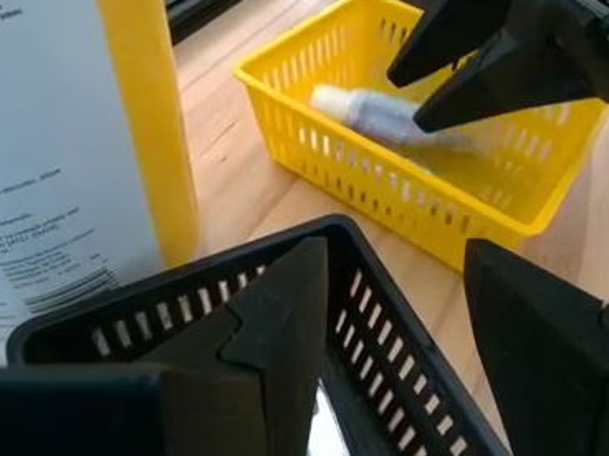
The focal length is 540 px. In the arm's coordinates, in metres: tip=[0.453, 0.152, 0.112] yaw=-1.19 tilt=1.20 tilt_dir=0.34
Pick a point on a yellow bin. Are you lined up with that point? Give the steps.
Yellow bin: at (447, 199)
Going straight down, the gripper lands: below the picture
Gap right in the picture ≈ 0.034 m
Gap up in the picture ≈ 0.080 m
Picture right, in the arm's axes = (cos(yaw), sin(yaw)) = (cos(-1.19), sin(-1.19)) = (0.372, -0.928)
Picture up, in the arm's axes = (-sin(yaw), cos(yaw)) = (0.928, 0.372)
Move = gap right × picture right + gap up × picture up = 0.034 × (0.372, -0.928) + 0.080 × (0.928, 0.372) = (0.087, -0.002) m
New position = tip + move = (0.453, 0.152) + (0.087, -0.002) = (0.540, 0.150) m
Distance to move = √(0.087² + (-0.002)²) = 0.087 m
Lined up (within 0.02 m)? 0.087 ≥ 0.02, so no
